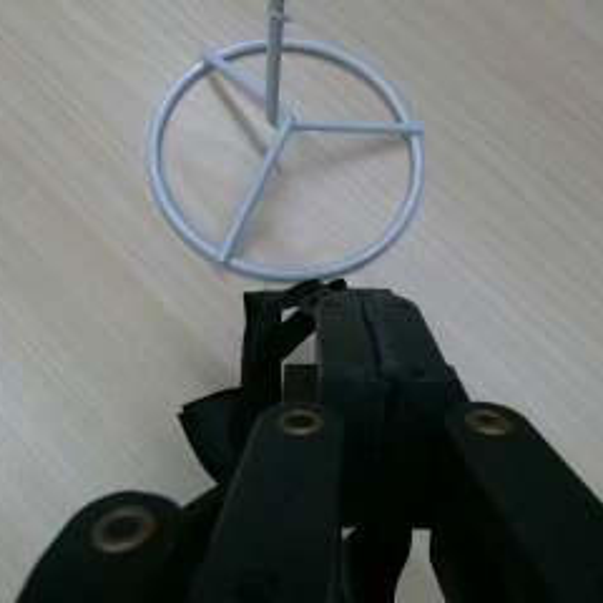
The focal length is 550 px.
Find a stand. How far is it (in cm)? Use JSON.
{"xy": [282, 119], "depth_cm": 25.0}
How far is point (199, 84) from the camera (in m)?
0.283
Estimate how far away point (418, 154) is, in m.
0.282
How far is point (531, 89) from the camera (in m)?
0.307
